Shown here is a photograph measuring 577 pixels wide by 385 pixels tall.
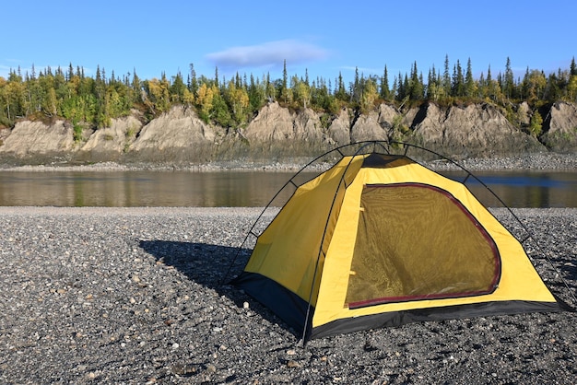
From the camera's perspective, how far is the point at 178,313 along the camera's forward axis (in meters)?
8.04

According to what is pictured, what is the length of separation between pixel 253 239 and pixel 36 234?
685 centimetres

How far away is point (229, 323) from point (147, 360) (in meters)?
1.64

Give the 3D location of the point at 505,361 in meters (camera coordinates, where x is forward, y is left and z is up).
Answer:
(6.11, -2.70, -2.10)

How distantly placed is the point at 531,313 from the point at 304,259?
3695mm

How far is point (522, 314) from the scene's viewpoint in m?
7.77

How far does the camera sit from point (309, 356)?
6281mm

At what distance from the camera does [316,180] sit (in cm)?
884

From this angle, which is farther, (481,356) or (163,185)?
(163,185)

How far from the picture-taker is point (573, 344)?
6.62 m

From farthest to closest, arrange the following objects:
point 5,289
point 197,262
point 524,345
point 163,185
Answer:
point 163,185 > point 197,262 > point 5,289 > point 524,345

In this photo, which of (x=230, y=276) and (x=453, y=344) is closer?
(x=453, y=344)

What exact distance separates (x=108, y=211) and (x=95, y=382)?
21150 mm

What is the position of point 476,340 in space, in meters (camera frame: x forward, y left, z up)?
(6.79, -2.59, -2.04)

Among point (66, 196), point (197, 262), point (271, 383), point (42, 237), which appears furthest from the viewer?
point (66, 196)

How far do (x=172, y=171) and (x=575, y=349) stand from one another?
239ft

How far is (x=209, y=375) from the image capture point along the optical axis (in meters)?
5.76

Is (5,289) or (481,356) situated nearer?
(481,356)

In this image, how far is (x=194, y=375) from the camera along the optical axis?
5770 millimetres

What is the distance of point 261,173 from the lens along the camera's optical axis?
6906 cm

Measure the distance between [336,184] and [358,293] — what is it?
1771 mm

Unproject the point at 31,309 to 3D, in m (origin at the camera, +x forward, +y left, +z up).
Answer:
(8.09, 4.22, -1.93)

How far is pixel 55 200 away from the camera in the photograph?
3300 centimetres
